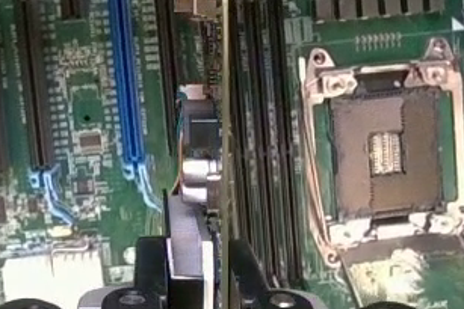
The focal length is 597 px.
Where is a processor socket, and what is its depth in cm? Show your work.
Pixel: (384, 148)
Endpoints: (380, 65), (391, 238)
Size in the image = sqrt((391 - 380)**2 + (238 - 65)**2) = 173 px
Actual size ~ 7.9 cm
Distance from the camera = focal length * actual size / size in the image = 597 * 7.9 / 173 = 27.3 cm
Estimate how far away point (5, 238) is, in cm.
27.0
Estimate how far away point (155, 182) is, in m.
0.270
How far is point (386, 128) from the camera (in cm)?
27.0
